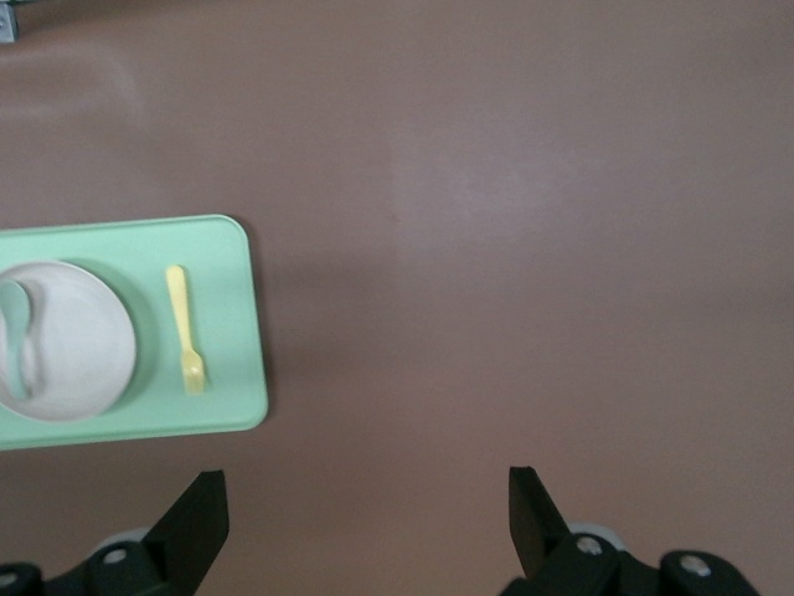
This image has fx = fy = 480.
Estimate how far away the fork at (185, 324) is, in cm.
58.8
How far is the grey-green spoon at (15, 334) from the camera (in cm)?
59.3
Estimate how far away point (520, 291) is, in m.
0.587
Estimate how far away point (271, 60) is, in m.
0.542
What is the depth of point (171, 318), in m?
0.581
